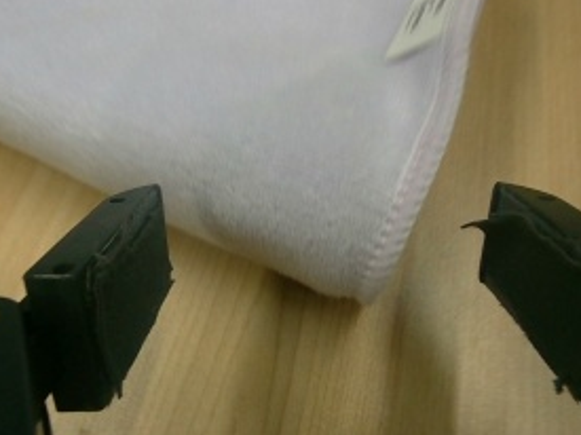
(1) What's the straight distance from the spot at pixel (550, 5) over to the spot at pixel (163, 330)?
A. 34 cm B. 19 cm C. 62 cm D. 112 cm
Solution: B. 19 cm
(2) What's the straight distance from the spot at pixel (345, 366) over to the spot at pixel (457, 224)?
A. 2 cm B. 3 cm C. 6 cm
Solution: C. 6 cm
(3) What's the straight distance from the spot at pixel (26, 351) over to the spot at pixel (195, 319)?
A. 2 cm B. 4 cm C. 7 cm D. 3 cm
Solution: C. 7 cm
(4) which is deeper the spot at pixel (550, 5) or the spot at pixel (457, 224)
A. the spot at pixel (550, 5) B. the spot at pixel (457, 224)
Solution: A. the spot at pixel (550, 5)
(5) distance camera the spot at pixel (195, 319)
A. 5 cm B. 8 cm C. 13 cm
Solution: C. 13 cm
